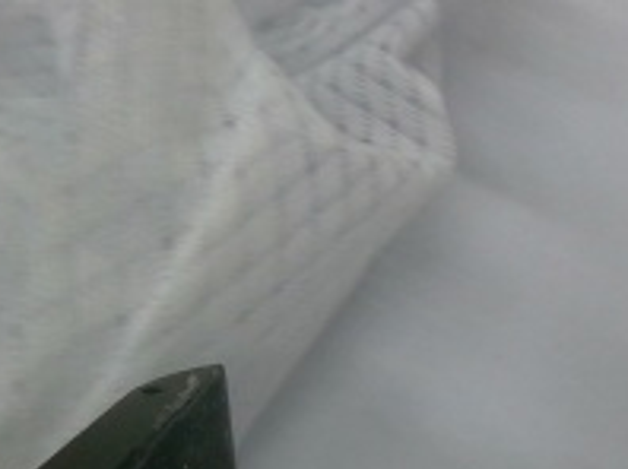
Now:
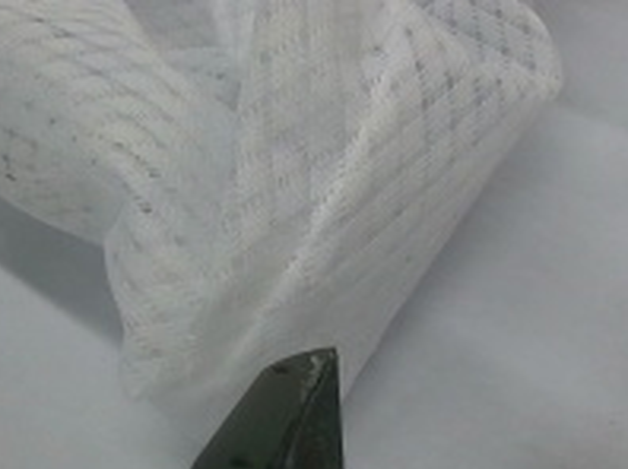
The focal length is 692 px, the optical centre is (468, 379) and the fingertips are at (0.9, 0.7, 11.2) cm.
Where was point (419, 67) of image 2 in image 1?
[273, 150]
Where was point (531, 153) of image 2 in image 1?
[424, 236]
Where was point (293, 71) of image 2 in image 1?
[108, 155]
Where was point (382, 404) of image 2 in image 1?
out of view
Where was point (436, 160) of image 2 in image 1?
[293, 254]
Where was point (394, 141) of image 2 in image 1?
[237, 236]
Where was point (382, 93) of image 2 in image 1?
[225, 181]
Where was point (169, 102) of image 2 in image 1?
out of view
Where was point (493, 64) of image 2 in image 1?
[368, 145]
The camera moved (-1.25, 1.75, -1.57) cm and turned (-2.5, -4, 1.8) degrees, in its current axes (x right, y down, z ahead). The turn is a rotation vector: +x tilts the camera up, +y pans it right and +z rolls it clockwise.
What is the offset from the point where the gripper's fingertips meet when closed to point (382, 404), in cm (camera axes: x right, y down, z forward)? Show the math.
In image 1: out of view, so can't triangulate
Estimated depth ≈ 15.6 cm
Right of the camera = (x − centre x) × depth / focal length = (382 − 468) × 15.6 / 692 = -1.9 cm
Down from the camera = (y − centre y) × depth / focal length = (404 − 379) × 15.6 / 692 = 0.6 cm
From the fingertips = (right, down, depth) − fingertips = (-1.9, 0.6, 15.6) − (0.9, 0.7, 11.2) = (-2.8, -0.1, 4.4) cm
Would closing now pinch that exact spot? no
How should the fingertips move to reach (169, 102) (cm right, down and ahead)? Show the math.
In image 1: out of view, so can't triangulate
Estimated depth ≈ 13.1 cm
Right of the camera = (x − centre x) × depth / focal length = (169 − 468) × 13.1 / 692 = -5.7 cm
Down from the camera = (y − centre y) × depth / focal length = (102 − 379) × 13.1 / 692 = -5.2 cm
From the fingertips = (right, down, depth) − fingertips = (-5.7, -5.2, 13.1) − (0.9, 0.7, 11.2) = (-6.6, -5.9, 1.9) cm
Would closing now pinch that exact spot? no
